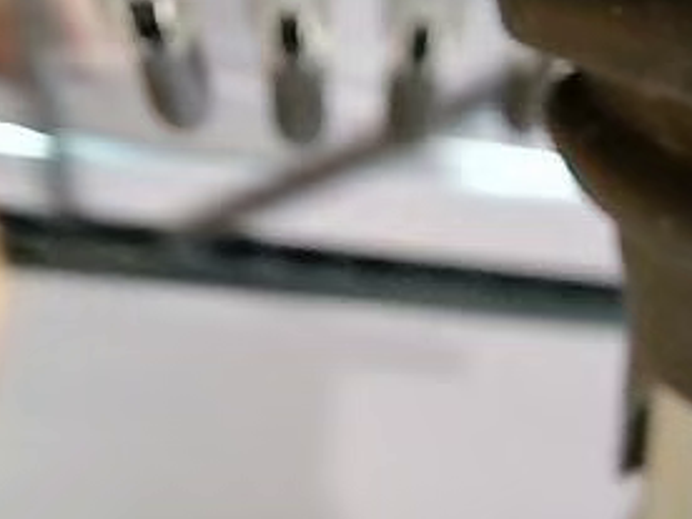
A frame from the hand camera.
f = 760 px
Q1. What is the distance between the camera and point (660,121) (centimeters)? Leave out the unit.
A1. 7.6

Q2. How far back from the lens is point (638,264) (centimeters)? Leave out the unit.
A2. 8.9

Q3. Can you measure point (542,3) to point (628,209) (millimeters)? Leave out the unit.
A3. 24

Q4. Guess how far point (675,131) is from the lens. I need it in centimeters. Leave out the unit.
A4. 7.5

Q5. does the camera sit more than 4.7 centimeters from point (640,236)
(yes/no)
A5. Yes.

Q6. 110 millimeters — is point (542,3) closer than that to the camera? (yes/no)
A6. Yes.

